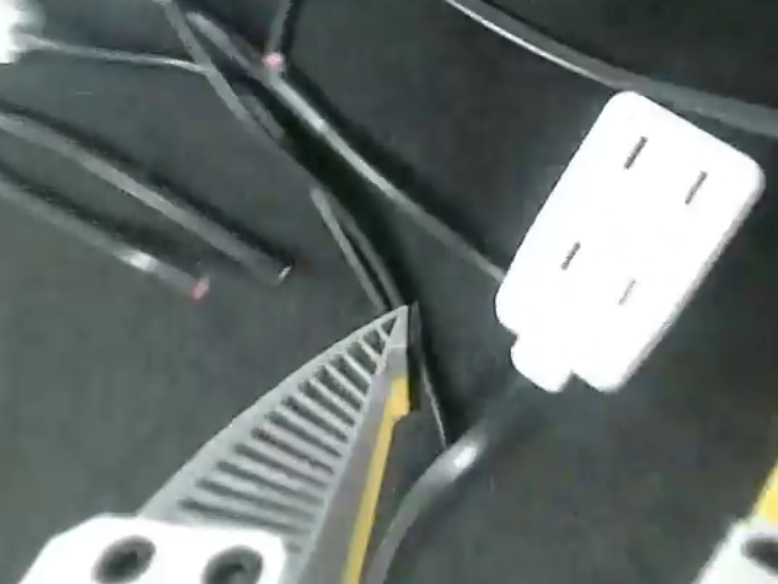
I need the length of the outlet block. Tell me briefly.
Answer:
Estimated 61 millimetres.
Ignore everything else; how wide is the outlet block? Tell me briefly.
Answer:
34 millimetres or so.
